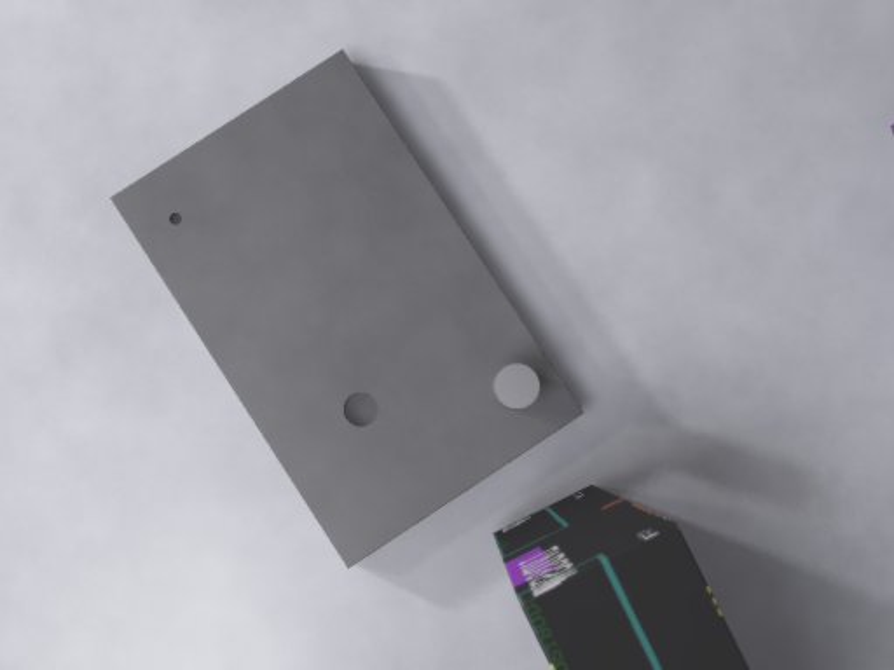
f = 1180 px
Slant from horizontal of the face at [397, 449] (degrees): 0
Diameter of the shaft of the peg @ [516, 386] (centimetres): 2
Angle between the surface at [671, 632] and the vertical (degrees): 90
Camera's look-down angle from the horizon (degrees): 86
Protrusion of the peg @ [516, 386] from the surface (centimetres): 3
